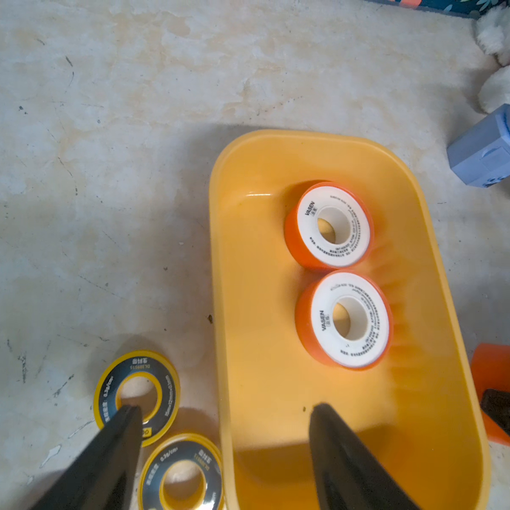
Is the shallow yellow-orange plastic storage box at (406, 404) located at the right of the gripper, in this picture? yes
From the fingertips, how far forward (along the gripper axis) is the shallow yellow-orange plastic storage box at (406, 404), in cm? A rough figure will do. 8cm
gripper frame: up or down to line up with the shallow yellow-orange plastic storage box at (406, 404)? down
